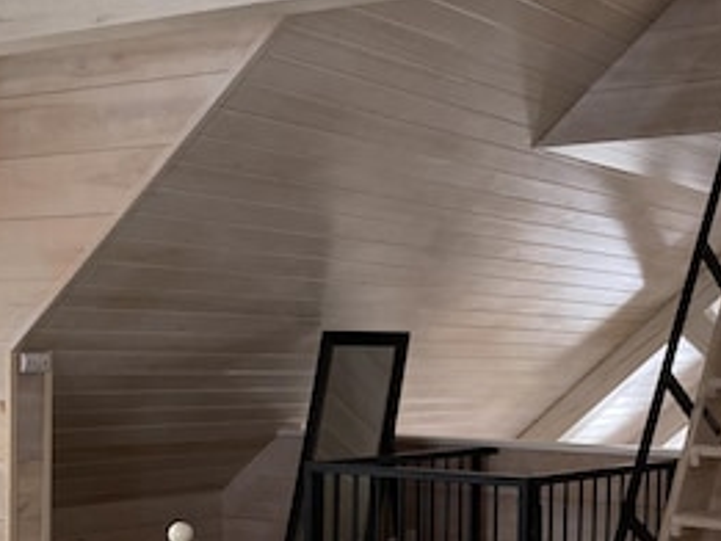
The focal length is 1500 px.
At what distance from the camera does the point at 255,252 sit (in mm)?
5780

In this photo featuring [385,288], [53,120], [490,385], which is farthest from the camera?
[490,385]

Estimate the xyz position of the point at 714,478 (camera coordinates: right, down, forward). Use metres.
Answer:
(1.28, 0.75, 5.29)

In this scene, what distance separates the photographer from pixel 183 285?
18.7 ft

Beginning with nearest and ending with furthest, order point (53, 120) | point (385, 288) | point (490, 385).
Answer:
point (53, 120) → point (385, 288) → point (490, 385)

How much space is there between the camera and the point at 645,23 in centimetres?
605

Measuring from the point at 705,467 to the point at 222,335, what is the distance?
2.14m

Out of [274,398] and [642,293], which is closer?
[274,398]

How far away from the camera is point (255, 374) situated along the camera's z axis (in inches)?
267

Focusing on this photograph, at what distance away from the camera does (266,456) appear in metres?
7.38

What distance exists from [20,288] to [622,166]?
105 inches

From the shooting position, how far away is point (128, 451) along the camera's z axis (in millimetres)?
6728

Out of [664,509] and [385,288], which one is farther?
[385,288]

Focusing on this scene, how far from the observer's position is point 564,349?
27.8ft

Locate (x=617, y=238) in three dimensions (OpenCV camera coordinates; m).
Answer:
(1.30, -0.16, 7.56)

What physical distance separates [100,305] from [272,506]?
2134mm

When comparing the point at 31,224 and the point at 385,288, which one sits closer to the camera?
the point at 31,224

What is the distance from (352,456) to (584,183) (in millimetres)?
1609

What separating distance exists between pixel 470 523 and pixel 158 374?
1509 millimetres

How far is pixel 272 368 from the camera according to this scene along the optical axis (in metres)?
6.80

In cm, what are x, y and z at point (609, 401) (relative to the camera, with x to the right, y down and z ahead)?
(158, 83, 940)

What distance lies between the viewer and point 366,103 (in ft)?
17.2

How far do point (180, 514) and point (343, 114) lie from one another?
285 cm
